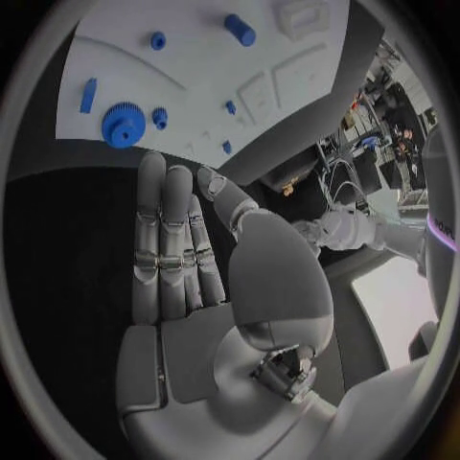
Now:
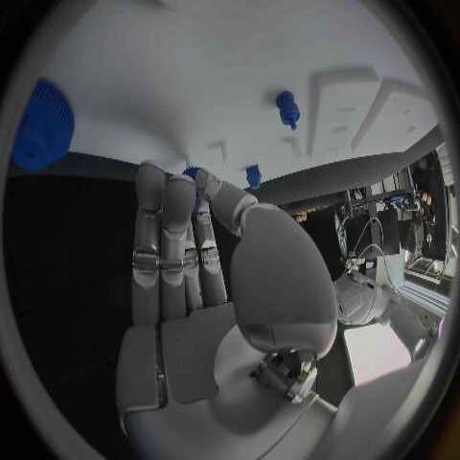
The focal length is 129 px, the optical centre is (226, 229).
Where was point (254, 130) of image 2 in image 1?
[220, 121]
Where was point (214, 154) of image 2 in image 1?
[203, 139]
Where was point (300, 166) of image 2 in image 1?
[255, 133]
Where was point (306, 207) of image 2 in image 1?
[289, 177]
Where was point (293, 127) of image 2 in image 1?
[234, 113]
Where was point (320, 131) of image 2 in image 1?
[253, 109]
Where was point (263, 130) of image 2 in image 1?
[224, 119]
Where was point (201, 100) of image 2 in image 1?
[197, 114]
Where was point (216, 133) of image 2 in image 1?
[203, 127]
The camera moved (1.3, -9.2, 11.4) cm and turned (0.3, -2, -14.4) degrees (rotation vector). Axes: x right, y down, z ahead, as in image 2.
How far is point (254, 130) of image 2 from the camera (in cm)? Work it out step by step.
Same point in image 1: (220, 121)
Lens distortion: too large to triangulate
Depth by eye ≈ 10.3 cm
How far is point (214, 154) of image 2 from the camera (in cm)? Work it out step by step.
Same point in image 1: (203, 139)
Lens distortion: too large to triangulate
Depth by eye ≈ 13.2 cm
